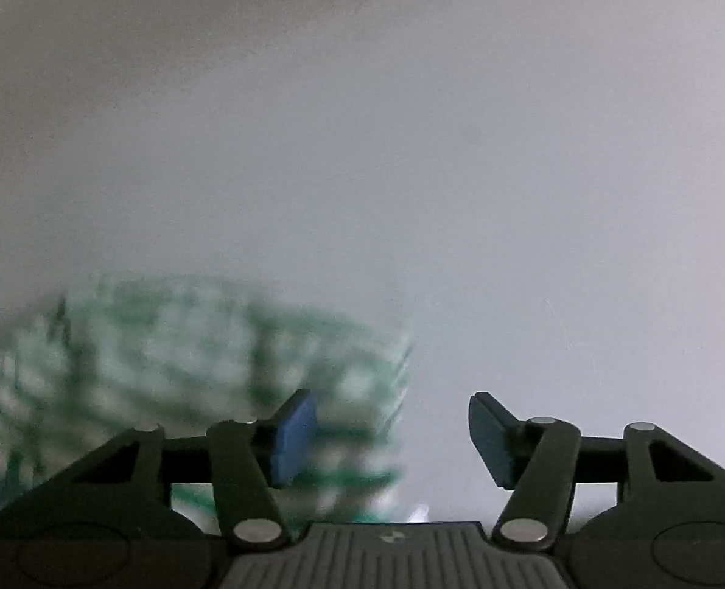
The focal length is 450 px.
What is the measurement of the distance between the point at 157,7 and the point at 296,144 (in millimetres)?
197

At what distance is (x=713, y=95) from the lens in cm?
24.0

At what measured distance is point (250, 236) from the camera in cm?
36.6

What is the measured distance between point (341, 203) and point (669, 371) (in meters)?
0.306

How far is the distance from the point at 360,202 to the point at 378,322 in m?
0.096

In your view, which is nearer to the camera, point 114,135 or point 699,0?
point 699,0

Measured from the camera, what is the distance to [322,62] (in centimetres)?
30.7

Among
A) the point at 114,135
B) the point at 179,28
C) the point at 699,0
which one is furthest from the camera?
the point at 114,135

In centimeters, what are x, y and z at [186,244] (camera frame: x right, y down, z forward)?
(-15.8, -4.4, 38.5)

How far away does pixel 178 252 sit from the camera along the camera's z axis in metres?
0.389

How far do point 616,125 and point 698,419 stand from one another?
0.275 metres

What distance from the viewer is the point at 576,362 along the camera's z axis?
334 mm

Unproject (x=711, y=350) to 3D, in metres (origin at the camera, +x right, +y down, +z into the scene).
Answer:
(0.295, 0.049, 0.300)

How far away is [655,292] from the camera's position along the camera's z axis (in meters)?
0.301

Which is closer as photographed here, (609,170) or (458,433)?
(609,170)

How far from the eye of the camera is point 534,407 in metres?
0.354

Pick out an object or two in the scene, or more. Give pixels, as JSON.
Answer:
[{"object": "striped garment", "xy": [182, 356]}]

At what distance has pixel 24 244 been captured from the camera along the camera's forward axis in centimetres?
45.1
